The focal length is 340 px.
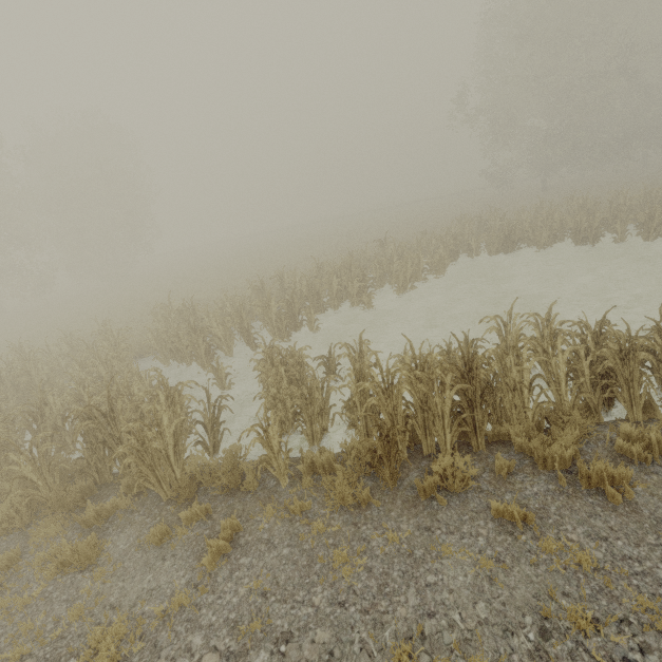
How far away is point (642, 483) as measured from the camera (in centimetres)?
448

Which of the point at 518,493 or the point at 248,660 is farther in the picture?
the point at 518,493

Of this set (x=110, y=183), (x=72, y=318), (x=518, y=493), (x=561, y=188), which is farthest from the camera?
(x=110, y=183)

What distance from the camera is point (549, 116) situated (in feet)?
92.6

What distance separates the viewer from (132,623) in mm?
4224

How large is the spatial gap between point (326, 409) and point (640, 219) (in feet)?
51.9

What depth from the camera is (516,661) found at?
10.4ft

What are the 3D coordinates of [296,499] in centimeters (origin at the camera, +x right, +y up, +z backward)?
(-53, -259, -520)

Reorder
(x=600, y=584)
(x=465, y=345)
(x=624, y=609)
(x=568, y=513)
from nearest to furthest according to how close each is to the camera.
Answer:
1. (x=624, y=609)
2. (x=600, y=584)
3. (x=568, y=513)
4. (x=465, y=345)

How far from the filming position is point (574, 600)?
3.50m

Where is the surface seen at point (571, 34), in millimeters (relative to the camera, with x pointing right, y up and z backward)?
(15414, 19006, -21444)

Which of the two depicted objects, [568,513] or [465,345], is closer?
[568,513]

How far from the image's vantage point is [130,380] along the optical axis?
11073 mm

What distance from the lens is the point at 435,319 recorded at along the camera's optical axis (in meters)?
12.7

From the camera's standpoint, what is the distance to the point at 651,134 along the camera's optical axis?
27.3m

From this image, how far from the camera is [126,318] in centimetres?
1935

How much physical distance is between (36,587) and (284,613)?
391 cm

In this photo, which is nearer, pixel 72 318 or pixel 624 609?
pixel 624 609

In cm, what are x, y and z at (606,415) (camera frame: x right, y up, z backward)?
(500, -153, -611)

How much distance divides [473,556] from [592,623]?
45.4 inches
